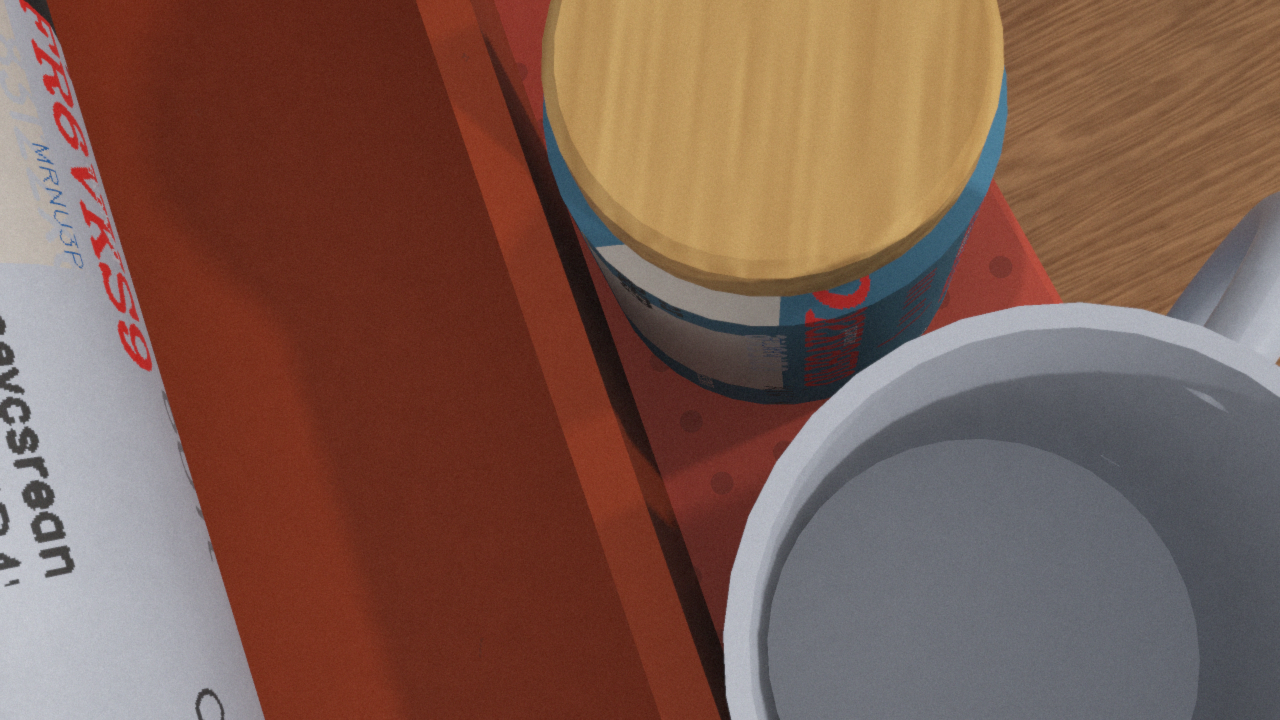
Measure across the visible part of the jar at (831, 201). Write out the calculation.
Actual size ≈ 5.9 cm
Edge pixels: (564, 201), (982, 201)
Size in the image = 982 − 564 = 418 px
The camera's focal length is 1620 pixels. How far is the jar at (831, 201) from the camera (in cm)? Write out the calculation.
Distance from the camera = focal length × actual size / size in the image = 1620 × 5.9 / 418 = 22.9 cm
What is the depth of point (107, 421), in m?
0.204
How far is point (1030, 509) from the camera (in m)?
0.293
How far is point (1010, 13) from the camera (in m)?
0.952
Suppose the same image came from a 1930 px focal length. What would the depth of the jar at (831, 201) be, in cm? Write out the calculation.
Distance from the camera = focal length × actual size / size in the image = 1930 × 5.9 / 418 = 27.2 cm
